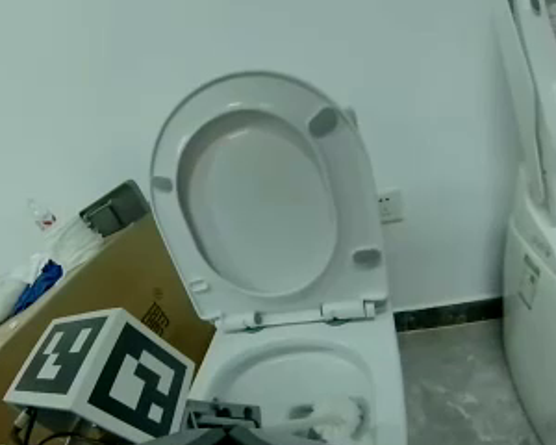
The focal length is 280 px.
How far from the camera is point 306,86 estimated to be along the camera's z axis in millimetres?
370

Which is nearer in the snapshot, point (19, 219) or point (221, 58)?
point (221, 58)

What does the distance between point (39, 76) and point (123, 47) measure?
324 mm

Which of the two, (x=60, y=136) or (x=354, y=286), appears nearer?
(x=354, y=286)

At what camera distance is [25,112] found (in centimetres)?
70.2

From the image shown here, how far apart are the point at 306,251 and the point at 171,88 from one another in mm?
531

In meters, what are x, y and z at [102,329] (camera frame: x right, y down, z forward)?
(-0.090, 0.052, 0.118)

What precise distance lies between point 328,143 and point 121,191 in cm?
54.1

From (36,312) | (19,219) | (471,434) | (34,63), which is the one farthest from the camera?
(19,219)

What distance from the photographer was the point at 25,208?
0.842 metres

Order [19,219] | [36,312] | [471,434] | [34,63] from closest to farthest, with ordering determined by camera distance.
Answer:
[36,312]
[471,434]
[34,63]
[19,219]

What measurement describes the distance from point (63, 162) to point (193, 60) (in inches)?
20.80

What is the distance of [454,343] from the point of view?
0.760 metres

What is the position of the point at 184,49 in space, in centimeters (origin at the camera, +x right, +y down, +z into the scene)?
(-20.4, -42.3, 62.0)

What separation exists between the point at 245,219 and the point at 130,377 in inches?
13.92

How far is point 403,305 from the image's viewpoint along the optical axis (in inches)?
32.21

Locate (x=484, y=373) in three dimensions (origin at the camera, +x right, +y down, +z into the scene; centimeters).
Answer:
(60.0, 38.0, 63.4)

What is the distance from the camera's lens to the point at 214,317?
513 millimetres

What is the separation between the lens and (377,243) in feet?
1.328

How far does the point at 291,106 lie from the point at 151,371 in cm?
35.7

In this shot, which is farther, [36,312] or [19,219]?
[19,219]

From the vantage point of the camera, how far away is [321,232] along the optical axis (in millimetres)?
433

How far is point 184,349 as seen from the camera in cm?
68.3
